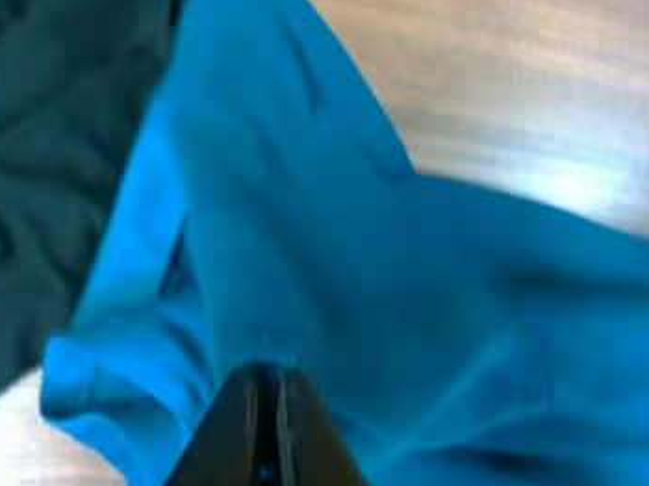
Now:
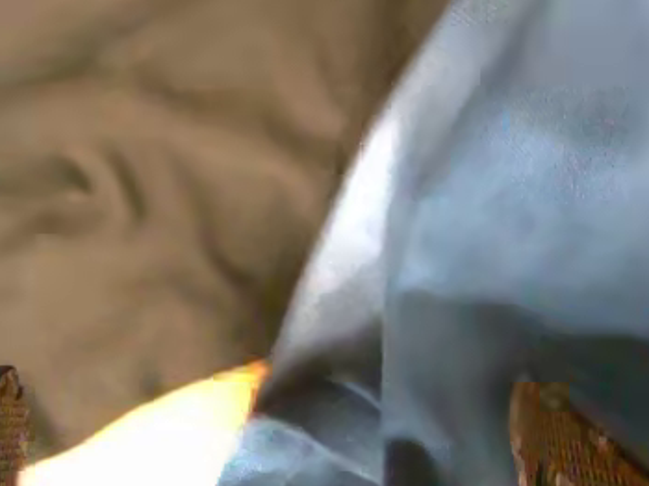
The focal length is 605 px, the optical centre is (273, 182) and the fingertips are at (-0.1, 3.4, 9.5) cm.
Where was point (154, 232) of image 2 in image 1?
[17, 254]
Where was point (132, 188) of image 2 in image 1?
[1, 229]
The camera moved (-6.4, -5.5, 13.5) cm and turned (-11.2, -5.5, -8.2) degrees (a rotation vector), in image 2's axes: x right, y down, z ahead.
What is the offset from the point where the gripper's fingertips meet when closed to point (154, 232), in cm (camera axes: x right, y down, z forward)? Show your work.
Same point in image 1: (17, 254)
Lens distortion: small
Without the rotation = (17, 254) rotated by (11.2, 5.5, 8.2) degrees = (84, 103)
Disparity in y = 103 - 232 = -129 px
Pixels from centre = 103 - 182 = -79 px
Depth = (focal length · move down - pixels from centre · move ahead) / disparity = (605 · (-5.5) - (-79) · 13.5) / (-129) = (-3327.5 - (-1066.5)) / (-129) = -2261 / (-129) = 17.5 cm
Right of the camera = (x - centre x) · depth / focal length = (154 - 273) · 17.5 / 605 = -3.4 cm
Down from the camera = (y - centre y) · depth / focal length = (232 - 182) · 17.5 / 605 = 1.4 cm
From the fingertips = (right, down, depth) - fingertips = (-3.4, 1.4, 17.5) - (-0.1, 3.4, 9.5) = (-3.3, -2.0, 8.0) cm
If I closed now, would that point be between the fingertips? no
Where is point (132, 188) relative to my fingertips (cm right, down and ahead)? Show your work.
Same point in image 1: (1, 229)
Lens distortion: small
Without the rotation = (1, 229) rotated by (11.2, 5.5, 8.2) degrees = (70, 77)
Disparity in y = 77 - 188 = -111 px
Pixels from centre = 77 - 182 = -105 px
Depth = (focal length · move down - pixels from centre · move ahead) / disparity = (605 · (-5.5) - (-105) · 13.5) / (-111) = (-3327.5 - (-1417.5)) / (-111) = -1910 / (-111) = 17.2 cm
Right of the camera = (x - centre x) · depth / focal length = (132 - 273) · 17.2 / 605 = -4.0 cm
Down from the camera = (y - centre y) · depth / focal length = (188 - 182) · 17.2 / 605 = 0.2 cm
From the fingertips = (right, down, depth) - fingertips = (-4.0, 0.2, 17.2) - (-0.1, 3.4, 9.5) = (-3.9, -3.2, 7.7) cm
If I closed now, would that point be between the fingertips? no
